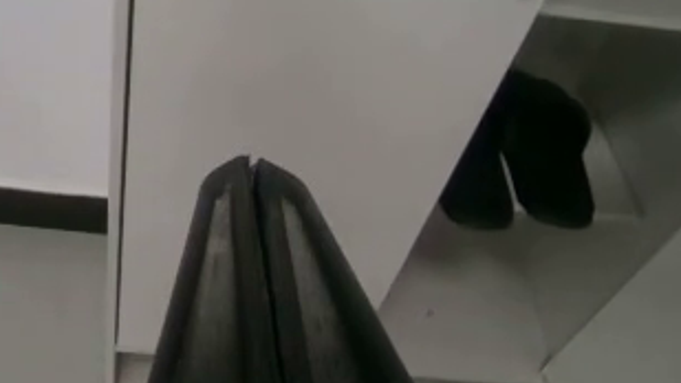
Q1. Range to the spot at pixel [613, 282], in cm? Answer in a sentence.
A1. The spot at pixel [613, 282] lies at roughly 65.2 cm from the camera.

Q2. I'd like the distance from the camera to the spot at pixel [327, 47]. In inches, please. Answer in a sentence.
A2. The spot at pixel [327, 47] has a depth from the camera of 15.4 in.

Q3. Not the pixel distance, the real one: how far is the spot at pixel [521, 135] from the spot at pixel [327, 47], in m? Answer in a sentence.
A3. As the crow flies, the spot at pixel [521, 135] to the spot at pixel [327, 47] is 0.293 m.

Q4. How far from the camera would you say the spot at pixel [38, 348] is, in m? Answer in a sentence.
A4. Seen from the camera, the spot at pixel [38, 348] lies at a depth of 0.710 m.

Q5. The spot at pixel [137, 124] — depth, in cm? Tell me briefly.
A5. The spot at pixel [137, 124] sits 41.1 cm from the camera.

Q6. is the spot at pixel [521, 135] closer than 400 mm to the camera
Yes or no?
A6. no

